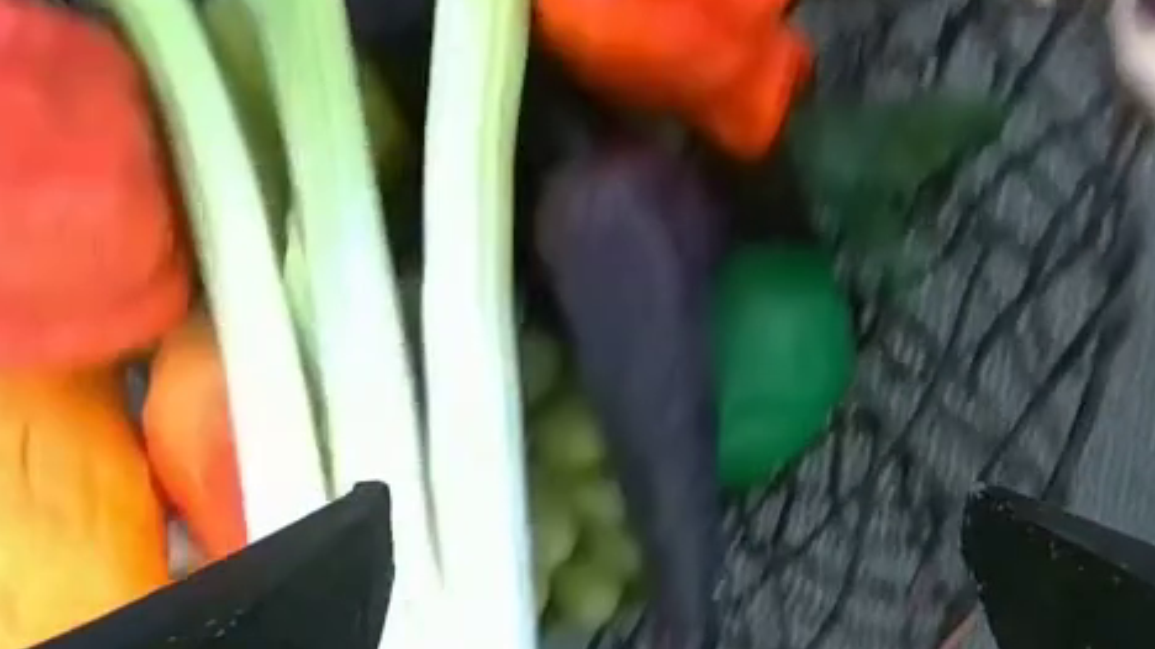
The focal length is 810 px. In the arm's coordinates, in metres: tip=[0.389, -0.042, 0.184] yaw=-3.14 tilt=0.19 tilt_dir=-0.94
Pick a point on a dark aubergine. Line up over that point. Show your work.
Dark aubergine: at (657, 322)
Spot straight below the gripper: (702, 382)
Offset right in the picture ≈ -0.010 m
Offset up in the picture ≈ 0.015 m
Picture right, in the arm's axes = (cos(yaw), sin(yaw)) = (cos(-3.14), sin(-3.14)) = (-1.000, -0.002)
Picture up, in the arm's axes = (-sin(yaw), cos(yaw)) = (0.002, -1.000)
Move = offset right × picture right + offset up × picture up = -0.010 × (-1.000, -0.002) + 0.015 × (0.002, -1.000) = (0.010, -0.015) m
New position = tip + move = (0.389, -0.042) + (0.010, -0.015) = (0.399, -0.057) m
Length of the move = √(0.010² + (-0.015)²) = 0.018 m
Lined up before the move (within 0.02 m)? 0.018 < 0.02, so yes
